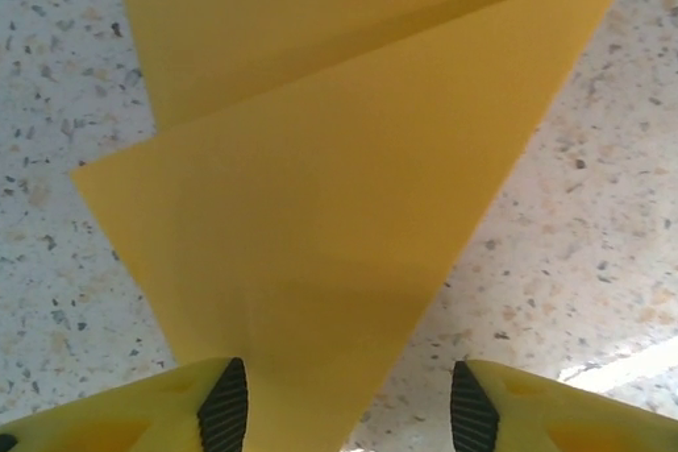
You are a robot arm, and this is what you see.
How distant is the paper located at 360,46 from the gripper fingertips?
71 mm.
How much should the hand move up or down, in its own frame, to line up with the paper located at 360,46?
51 mm up.
